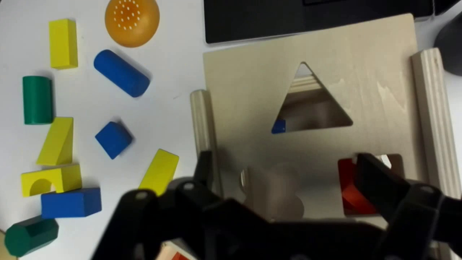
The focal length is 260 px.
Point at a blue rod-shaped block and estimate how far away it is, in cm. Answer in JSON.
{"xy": [122, 73], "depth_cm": 30.4}
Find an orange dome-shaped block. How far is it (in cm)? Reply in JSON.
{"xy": [132, 22], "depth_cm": 31.3}
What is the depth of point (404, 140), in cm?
15.1
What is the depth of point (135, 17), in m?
0.312
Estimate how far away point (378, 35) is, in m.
0.155
